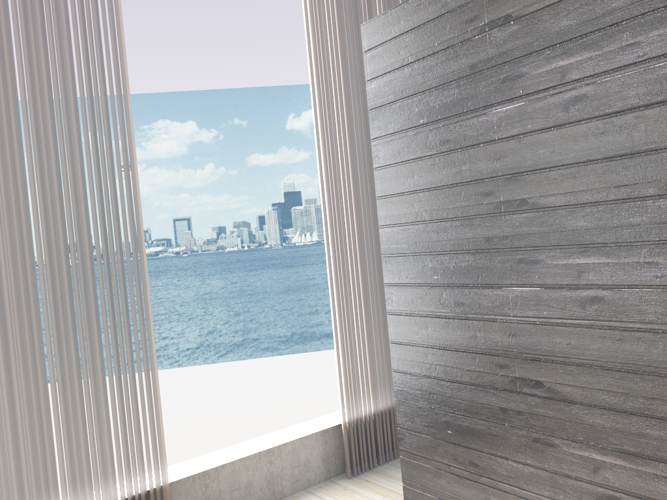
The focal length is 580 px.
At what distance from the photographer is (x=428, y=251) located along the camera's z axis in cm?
230

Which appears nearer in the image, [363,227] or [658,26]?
[658,26]

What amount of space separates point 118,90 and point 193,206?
29423mm

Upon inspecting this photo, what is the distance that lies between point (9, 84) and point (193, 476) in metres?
1.74

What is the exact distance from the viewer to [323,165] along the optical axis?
2.97 meters

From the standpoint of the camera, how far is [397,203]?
7.94ft

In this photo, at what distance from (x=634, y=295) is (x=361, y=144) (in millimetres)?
1733

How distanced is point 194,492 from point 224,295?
29.2 metres

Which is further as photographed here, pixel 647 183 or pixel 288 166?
pixel 288 166

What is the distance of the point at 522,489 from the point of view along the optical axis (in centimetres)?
205

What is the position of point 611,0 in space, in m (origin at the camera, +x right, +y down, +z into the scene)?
(0.80, -0.72, 1.66)

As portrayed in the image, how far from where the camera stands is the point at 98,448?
7.25 feet

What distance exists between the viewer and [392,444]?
3162 millimetres

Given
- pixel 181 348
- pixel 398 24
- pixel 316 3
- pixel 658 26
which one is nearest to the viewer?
pixel 658 26

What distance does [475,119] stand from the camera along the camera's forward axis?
2072 millimetres

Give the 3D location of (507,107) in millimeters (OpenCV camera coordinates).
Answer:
(589, -486, 1962)

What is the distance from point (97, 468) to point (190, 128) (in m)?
30.3

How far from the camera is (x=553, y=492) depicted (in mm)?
1948

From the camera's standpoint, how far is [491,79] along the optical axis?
6.57 feet

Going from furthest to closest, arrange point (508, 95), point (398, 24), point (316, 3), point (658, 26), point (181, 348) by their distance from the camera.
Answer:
point (181, 348) → point (316, 3) → point (398, 24) → point (508, 95) → point (658, 26)

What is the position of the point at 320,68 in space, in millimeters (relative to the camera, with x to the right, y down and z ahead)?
(-65, -924, 2944)

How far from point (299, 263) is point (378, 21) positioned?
29.4 meters

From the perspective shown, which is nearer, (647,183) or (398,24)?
(647,183)
